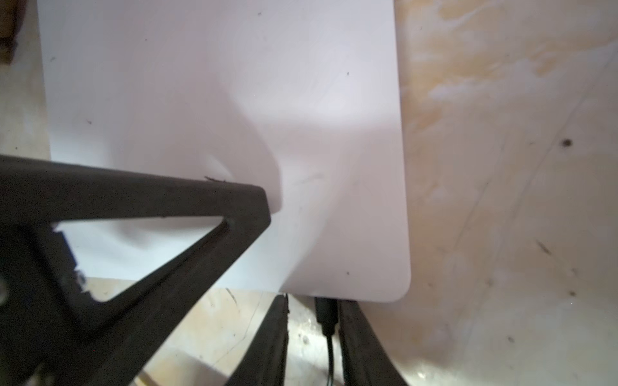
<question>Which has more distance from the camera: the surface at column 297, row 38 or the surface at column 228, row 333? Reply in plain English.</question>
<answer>Of the surface at column 228, row 333 and the surface at column 297, row 38, the one with the larger depth is the surface at column 228, row 333.</answer>
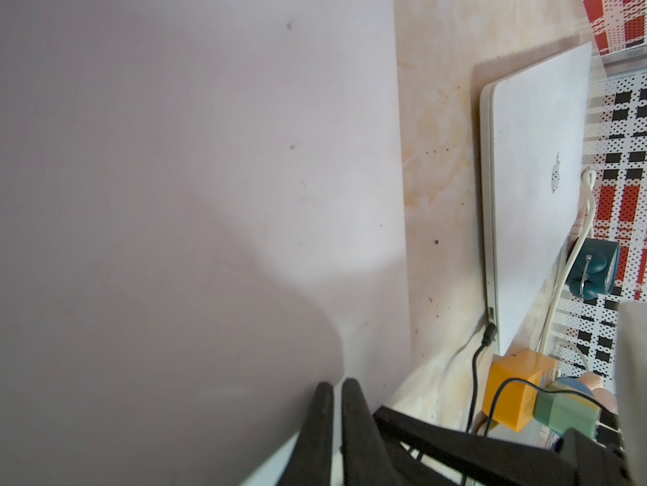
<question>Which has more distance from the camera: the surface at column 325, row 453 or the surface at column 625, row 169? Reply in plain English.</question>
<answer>Of the surface at column 625, row 169 and the surface at column 325, row 453, the one with the larger depth is the surface at column 625, row 169.</answer>
